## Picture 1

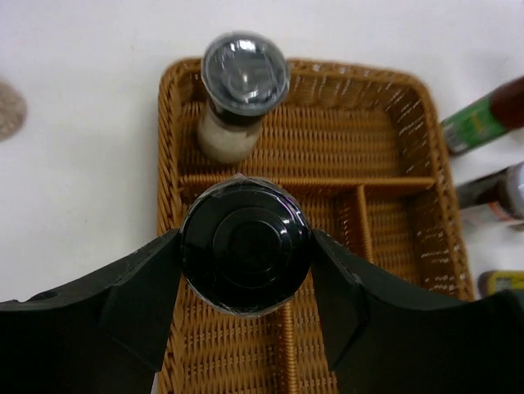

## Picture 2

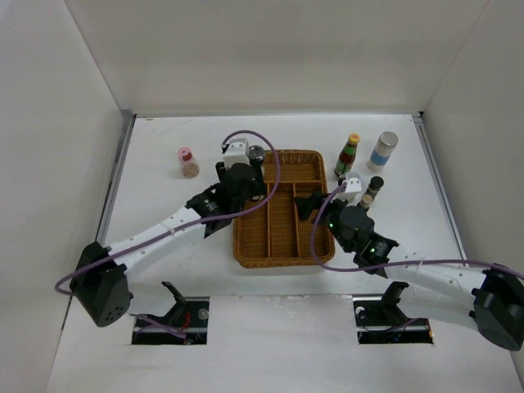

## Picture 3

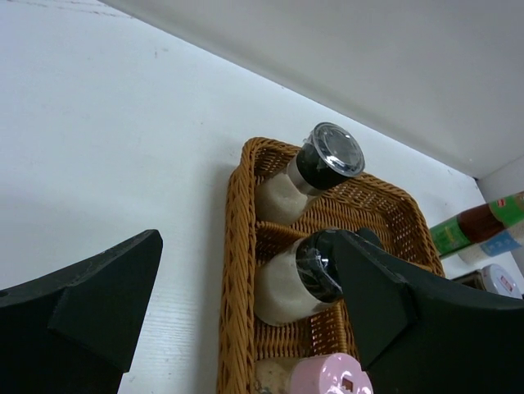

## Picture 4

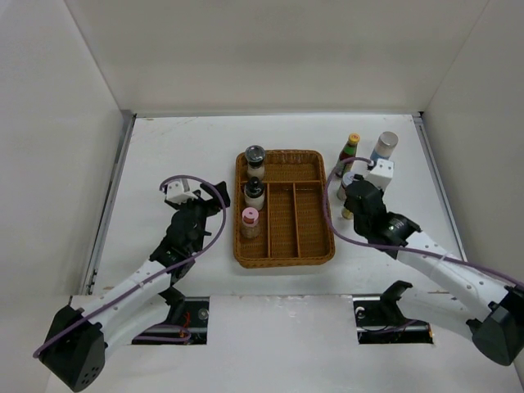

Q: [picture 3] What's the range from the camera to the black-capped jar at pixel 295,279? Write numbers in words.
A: twenty-six centimetres
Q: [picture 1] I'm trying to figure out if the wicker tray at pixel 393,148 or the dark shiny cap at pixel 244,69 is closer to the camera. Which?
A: the dark shiny cap
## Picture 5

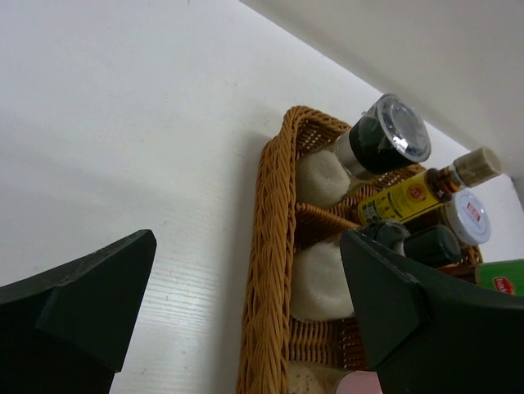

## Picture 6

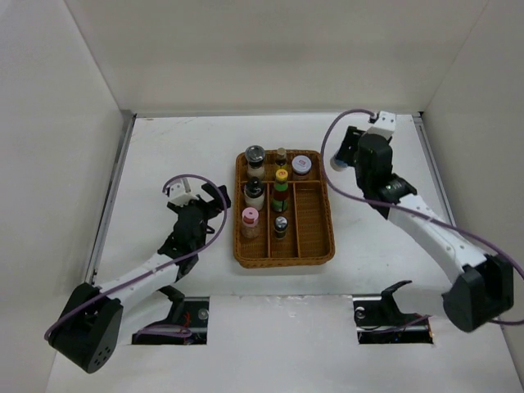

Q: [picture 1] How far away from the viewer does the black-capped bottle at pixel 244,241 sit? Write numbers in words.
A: thirteen centimetres
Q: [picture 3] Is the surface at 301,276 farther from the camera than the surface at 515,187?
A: no
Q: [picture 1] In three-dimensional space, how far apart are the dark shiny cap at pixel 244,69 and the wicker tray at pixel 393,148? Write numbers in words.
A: twenty-four centimetres
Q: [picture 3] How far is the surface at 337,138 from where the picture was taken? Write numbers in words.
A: thirty-one centimetres
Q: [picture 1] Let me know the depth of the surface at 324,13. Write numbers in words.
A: forty-three centimetres
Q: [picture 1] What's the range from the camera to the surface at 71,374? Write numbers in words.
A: seven centimetres
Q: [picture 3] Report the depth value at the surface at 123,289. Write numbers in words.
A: eleven centimetres
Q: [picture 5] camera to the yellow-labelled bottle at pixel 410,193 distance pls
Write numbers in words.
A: thirty-one centimetres
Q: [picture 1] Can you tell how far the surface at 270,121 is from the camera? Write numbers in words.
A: thirty-six centimetres
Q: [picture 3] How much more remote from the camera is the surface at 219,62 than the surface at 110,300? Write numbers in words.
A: forty-three centimetres
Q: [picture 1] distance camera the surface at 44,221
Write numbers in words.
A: thirty centimetres
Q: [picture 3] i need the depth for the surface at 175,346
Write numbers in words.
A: twenty-eight centimetres
